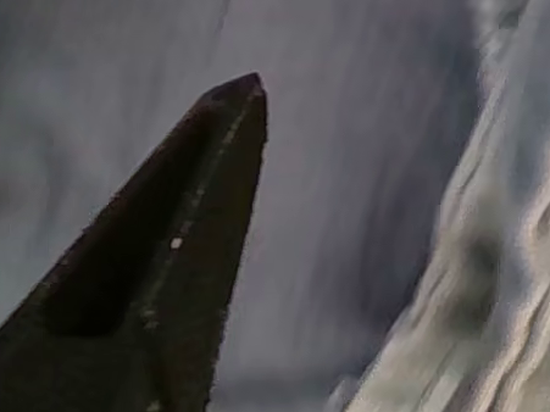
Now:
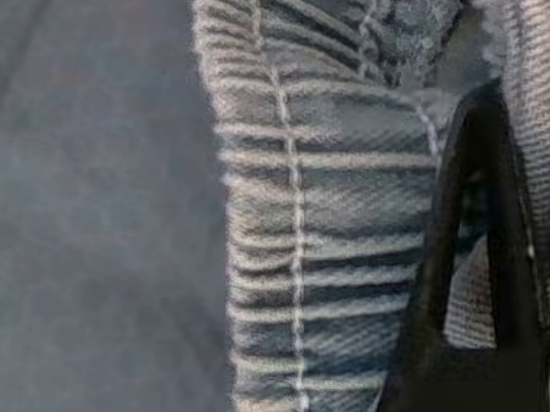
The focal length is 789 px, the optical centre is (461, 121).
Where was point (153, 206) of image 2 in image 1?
out of view
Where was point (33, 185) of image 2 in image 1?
out of view
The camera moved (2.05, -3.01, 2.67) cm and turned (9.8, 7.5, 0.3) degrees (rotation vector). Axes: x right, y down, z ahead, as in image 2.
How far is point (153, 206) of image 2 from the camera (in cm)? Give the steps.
Same point in image 1: out of view, so can't triangulate
Depth ≈ 15.6 cm
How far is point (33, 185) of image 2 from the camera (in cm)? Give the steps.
Same point in image 1: out of view, so can't triangulate
Depth ≈ 15.1 cm
